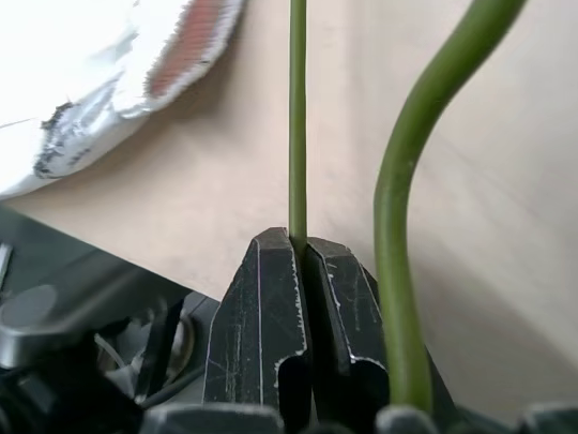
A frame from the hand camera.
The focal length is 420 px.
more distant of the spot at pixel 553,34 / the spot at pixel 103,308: the spot at pixel 103,308
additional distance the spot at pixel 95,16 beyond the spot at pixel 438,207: 6.7cm
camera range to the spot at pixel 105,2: 17.3cm
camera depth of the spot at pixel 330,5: 13.3cm
